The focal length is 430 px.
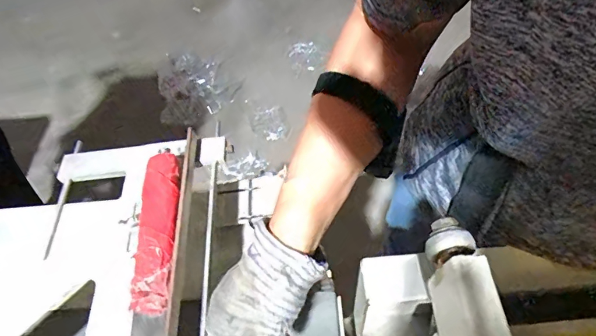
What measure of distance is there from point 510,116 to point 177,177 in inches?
10.71

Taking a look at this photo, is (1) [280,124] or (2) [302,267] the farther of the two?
(1) [280,124]

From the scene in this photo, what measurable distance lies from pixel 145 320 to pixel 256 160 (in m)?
1.133

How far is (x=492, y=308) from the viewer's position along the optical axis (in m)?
0.212

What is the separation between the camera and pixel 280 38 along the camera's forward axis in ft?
5.930

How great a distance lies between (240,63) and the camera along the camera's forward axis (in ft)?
5.838

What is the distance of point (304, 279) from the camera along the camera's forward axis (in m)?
0.322

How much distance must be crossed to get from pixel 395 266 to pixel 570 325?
0.472ft

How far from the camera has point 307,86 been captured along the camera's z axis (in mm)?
1681

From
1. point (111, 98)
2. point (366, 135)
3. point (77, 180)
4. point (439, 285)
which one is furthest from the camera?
point (111, 98)

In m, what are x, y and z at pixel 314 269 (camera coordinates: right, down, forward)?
(0.012, 0.076, 0.322)

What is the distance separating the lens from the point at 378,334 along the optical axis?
1.806 ft

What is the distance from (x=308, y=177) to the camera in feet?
1.113

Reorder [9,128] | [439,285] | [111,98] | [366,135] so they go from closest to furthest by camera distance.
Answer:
1. [439,285]
2. [366,135]
3. [9,128]
4. [111,98]

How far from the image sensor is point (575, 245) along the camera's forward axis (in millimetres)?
360

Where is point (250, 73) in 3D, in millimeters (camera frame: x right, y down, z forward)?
(-187, -371, 1700)

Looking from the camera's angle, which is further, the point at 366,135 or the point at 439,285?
the point at 366,135

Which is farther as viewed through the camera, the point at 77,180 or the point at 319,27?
the point at 319,27

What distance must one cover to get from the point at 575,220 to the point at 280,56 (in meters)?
1.526

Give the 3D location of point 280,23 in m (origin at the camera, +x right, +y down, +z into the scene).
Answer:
(-0.075, -0.606, 1.814)

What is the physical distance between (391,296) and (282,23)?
1.607 meters

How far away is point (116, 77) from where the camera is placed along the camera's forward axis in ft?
5.416

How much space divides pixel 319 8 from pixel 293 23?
0.418ft
